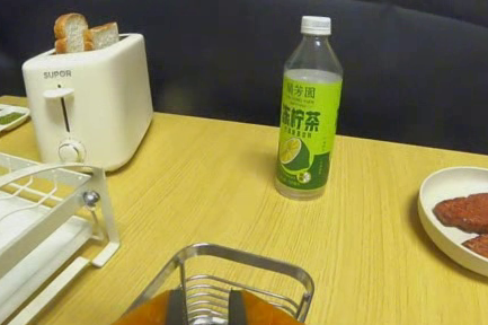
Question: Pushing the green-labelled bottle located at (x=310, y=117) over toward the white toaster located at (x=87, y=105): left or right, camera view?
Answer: left

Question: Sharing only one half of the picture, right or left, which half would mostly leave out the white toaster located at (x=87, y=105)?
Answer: right

